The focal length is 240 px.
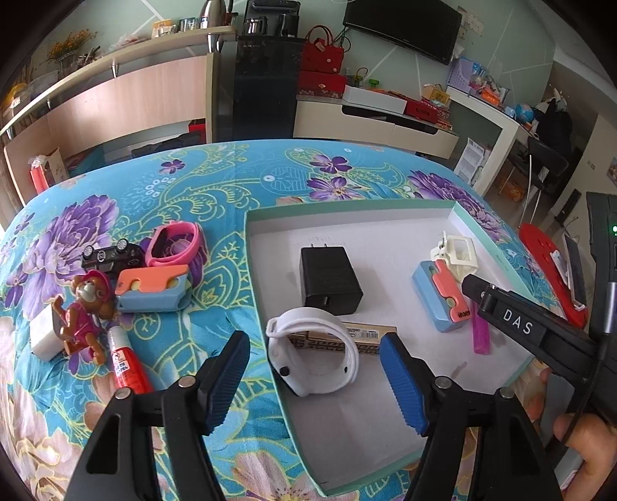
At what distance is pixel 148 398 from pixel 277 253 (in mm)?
170

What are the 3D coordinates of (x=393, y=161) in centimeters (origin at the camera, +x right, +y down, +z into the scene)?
(15.1, -20.6, 39.1)

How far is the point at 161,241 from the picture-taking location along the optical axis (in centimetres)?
19.9

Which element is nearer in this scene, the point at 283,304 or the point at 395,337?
the point at 395,337

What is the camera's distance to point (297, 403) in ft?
0.456

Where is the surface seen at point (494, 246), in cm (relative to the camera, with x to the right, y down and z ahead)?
(23.7, -3.4, 24.2)

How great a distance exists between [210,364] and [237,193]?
0.232m

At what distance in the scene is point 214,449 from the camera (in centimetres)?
10.9

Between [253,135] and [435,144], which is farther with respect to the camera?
[435,144]

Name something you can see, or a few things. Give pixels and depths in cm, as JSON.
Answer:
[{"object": "shallow box", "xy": [347, 210], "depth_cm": 24.7}, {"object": "white wristband", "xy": [313, 353], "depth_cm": 16.4}]

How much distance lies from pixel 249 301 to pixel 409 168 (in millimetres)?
371

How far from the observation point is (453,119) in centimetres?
147.2

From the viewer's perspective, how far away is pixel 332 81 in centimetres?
107.6

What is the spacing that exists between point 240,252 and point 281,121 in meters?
1.150

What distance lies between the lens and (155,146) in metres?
0.733

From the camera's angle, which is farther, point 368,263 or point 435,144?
point 435,144

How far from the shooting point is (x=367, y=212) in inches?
10.15

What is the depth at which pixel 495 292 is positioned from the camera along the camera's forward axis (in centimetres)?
12.0
